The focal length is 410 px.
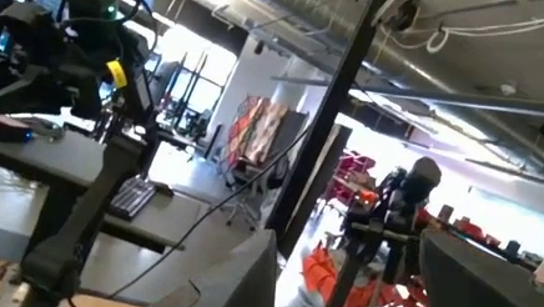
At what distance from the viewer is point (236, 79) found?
18.216ft

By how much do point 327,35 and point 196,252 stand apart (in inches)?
106.55

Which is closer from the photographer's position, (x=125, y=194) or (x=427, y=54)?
(x=125, y=194)

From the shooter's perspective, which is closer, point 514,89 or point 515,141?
point 514,89

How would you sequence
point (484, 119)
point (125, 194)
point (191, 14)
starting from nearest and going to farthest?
point (125, 194) → point (484, 119) → point (191, 14)

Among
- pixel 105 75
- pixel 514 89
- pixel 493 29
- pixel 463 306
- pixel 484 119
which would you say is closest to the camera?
pixel 463 306

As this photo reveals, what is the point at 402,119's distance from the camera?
5.23 m

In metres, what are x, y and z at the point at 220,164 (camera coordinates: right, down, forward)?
(-0.698, 0.155, 5.678)

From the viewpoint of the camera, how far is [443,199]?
4.87 meters

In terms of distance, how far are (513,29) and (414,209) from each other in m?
3.30

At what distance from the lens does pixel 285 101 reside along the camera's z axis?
564.9 centimetres

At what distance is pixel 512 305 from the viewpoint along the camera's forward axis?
0.06m

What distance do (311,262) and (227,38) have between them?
342.1 cm

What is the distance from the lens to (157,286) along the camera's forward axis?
114.05 inches

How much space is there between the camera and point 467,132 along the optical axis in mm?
5123

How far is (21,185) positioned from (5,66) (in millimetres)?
3392

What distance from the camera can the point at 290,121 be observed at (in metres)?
5.54

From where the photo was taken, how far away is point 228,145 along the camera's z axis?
5.66 meters

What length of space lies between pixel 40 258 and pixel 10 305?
113mm

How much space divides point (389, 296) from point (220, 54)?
3750 mm

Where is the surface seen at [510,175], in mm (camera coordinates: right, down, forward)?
(3129, 277, 4996)

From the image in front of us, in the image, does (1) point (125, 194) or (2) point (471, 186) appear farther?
(2) point (471, 186)

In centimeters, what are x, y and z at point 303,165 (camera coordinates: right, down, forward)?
(6.7, 2.5, 83.0)
